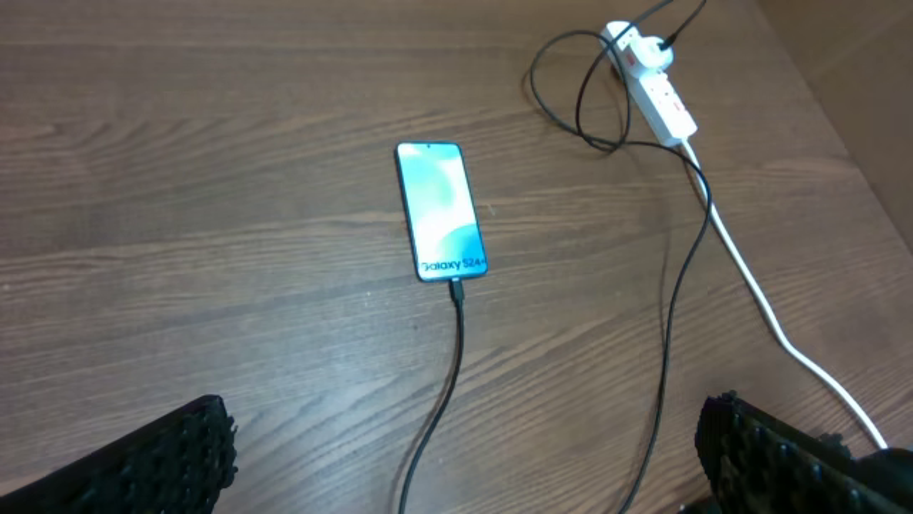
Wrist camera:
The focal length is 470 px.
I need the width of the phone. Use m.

I'd put it at 0.073 meters.

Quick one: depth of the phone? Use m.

The phone sits about 0.476 meters away.

